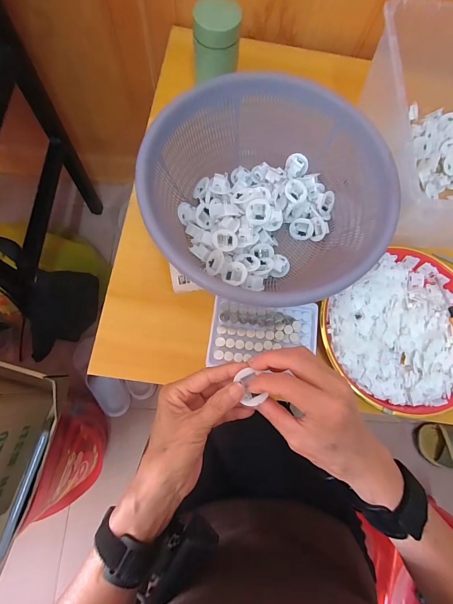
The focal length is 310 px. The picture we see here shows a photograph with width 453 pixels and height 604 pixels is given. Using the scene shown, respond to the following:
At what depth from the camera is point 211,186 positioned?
0.42 meters

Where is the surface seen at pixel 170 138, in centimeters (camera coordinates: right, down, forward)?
(-6.7, -19.6, 37.3)

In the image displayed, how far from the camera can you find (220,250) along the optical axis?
1.259 feet

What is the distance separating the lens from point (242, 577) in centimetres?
26.0

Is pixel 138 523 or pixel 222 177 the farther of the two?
pixel 222 177

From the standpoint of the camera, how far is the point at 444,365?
1.302ft

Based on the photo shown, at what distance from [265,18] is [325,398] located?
2.052 feet

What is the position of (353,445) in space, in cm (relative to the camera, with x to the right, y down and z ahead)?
(9.9, 11.2, 24.3)

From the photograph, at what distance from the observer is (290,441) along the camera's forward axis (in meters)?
0.26

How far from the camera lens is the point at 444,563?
24.4 cm

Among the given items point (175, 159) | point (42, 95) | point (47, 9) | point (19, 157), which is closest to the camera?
point (175, 159)

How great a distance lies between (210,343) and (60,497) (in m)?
0.51

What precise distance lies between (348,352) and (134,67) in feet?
2.27

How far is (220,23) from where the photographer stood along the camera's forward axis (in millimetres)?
398

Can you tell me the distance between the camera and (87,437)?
0.68 meters

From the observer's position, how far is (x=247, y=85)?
37.8 cm

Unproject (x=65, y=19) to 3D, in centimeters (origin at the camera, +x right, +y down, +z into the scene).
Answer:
(-28.8, -50.5, 55.6)

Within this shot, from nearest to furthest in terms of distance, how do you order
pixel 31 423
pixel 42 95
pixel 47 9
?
pixel 31 423, pixel 47 9, pixel 42 95

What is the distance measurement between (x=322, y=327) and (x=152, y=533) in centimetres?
27.8

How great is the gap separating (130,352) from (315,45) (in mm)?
622

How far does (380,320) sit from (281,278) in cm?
14.0

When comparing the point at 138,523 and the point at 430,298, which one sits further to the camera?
the point at 430,298

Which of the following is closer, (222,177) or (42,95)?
(222,177)
